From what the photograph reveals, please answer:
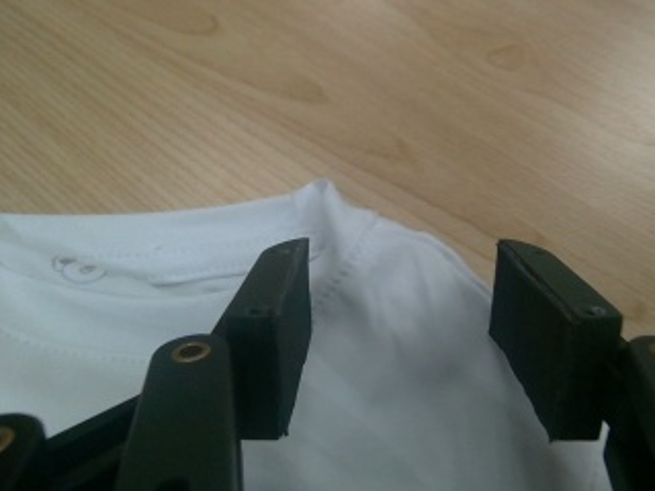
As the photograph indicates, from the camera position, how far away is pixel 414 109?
0.147m

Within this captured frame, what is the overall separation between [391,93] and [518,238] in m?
0.065

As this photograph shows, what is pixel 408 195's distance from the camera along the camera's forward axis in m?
0.134

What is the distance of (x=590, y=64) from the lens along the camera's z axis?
0.500 feet

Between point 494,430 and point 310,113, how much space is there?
0.354 ft

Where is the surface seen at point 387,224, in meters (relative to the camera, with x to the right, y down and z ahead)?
(0.018, -0.006, 0.127)

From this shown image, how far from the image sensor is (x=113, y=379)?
94mm

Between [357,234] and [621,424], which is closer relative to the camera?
[621,424]

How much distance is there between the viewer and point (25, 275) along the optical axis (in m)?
0.108

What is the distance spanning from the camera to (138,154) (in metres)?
0.143

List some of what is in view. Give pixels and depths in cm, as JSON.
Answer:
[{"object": "bench", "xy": [547, 123], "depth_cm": 14.3}]

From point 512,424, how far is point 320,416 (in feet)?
0.129

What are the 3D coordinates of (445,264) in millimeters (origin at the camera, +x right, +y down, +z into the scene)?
(28, 5, 104)

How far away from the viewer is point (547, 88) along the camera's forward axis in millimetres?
148

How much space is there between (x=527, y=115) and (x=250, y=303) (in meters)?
0.119

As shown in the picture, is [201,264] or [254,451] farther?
[201,264]

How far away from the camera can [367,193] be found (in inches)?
5.30

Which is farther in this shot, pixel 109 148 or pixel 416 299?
pixel 109 148
